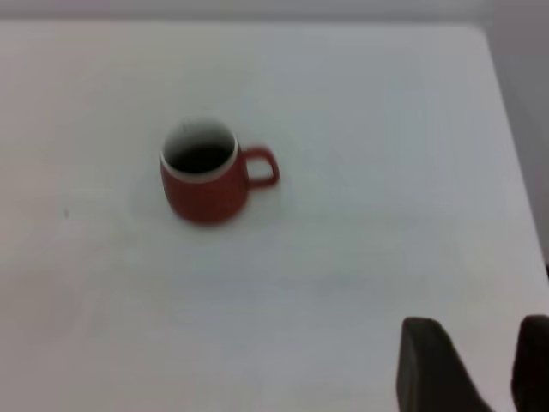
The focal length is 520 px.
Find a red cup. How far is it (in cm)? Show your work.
Pixel: (202, 193)
Opposite edges: (181, 128), (242, 207)
Size in the image = √((242 - 181)² + (207 - 128)²) = 100 px
Actual size ≈ 11.2 cm
Depth = focal length · actual size / size in the image = 520 · 11.2 / 100 = 58.2 cm
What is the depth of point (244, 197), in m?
0.598
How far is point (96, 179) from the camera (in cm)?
63.3
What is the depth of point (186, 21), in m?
0.800
